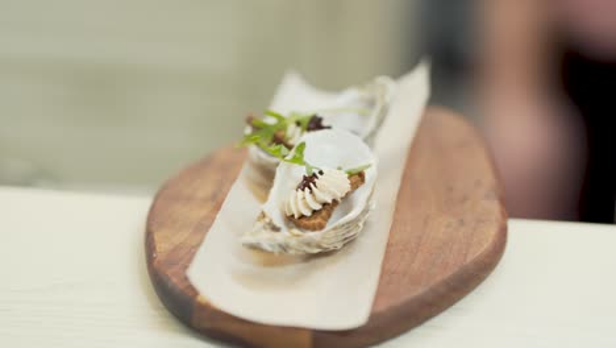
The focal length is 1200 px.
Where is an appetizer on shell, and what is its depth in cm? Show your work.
Location: (315, 119)
Opposite edges: (248, 156), (394, 90)
Span in pixels = √((394 − 248)² + (156 − 90)²) = 160 px
True span ≈ 9.8 cm
Depth = focal length × true span ÷ span in pixels = 1200 × 9.8 ÷ 160 = 73.5 cm
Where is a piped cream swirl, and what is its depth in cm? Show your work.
Location: (317, 193)
Opposite edges: (286, 212), (346, 175)
Span in pixels = √((346 − 286)² + (212 − 175)²) = 70 px
True span ≈ 3.6 cm
Depth = focal length × true span ÷ span in pixels = 1200 × 3.6 ÷ 70 = 61.7 cm
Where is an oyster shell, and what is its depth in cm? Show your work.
Location: (333, 115)
Opposite edges: (248, 161), (394, 82)
Span in pixels = √((394 − 248)² + (161 − 82)²) = 166 px
True span ≈ 10.4 cm
Depth = focal length × true span ÷ span in pixels = 1200 × 10.4 ÷ 166 = 75.2 cm
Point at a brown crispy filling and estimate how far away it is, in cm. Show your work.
Location: (327, 208)
Opposite edges: (303, 228), (365, 175)
Span in pixels = √((365 − 303)² + (228 − 175)²) = 82 px
True span ≈ 4.1 cm
Depth = focal length × true span ÷ span in pixels = 1200 × 4.1 ÷ 82 = 60.0 cm
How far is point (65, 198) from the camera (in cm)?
69.1
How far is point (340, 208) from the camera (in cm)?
63.4
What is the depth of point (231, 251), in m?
0.60
